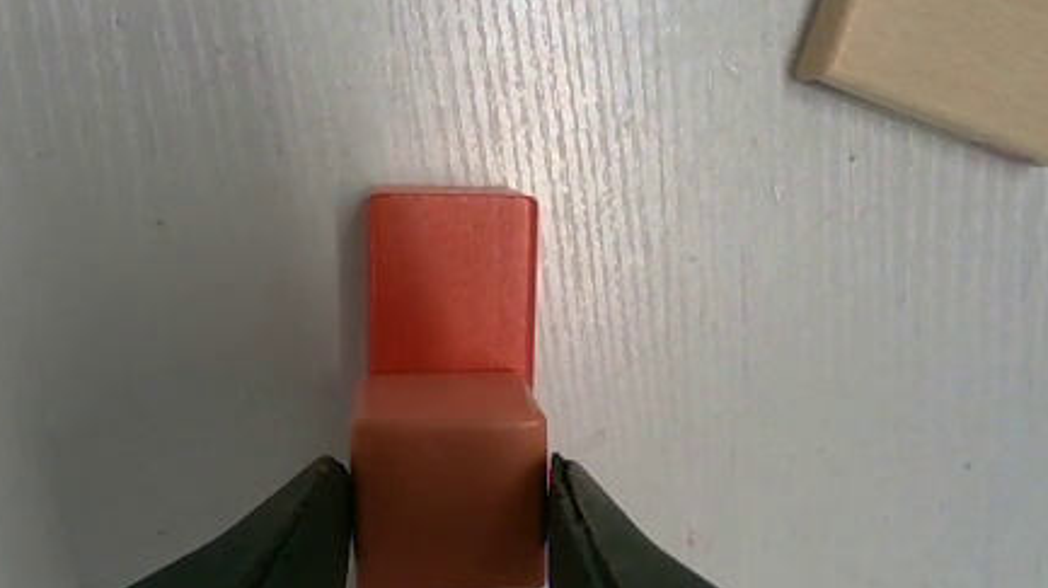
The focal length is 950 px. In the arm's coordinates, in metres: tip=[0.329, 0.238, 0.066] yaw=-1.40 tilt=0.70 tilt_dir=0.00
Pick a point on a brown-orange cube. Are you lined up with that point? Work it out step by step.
Brown-orange cube: at (446, 444)
Where the gripper would land if lowered straight down: (447, 480)
Error right in the picture: about -0.001 m
Error up in the picture: about 0.008 m
Picture right, in the arm's axes = (cos(yaw), sin(yaw)) = (cos(-1.40), sin(-1.40)) = (0.170, -0.985)
Picture up, in the arm's axes = (-sin(yaw), cos(yaw)) = (0.985, 0.170)
Move = error right * picture right + error up * picture up = -0.001 * (0.170, -0.985) + 0.008 * (0.985, 0.170) = (0.008, 0.002) m
Target = tip + move = (0.329, 0.238) + (0.008, 0.002) = (0.337, 0.240) m
Distance to move = sqrt(0.008^2 + 0.002^2) = 0.008 m
Lined up (within 0.02 m)? 0.008 < 0.02, so yes
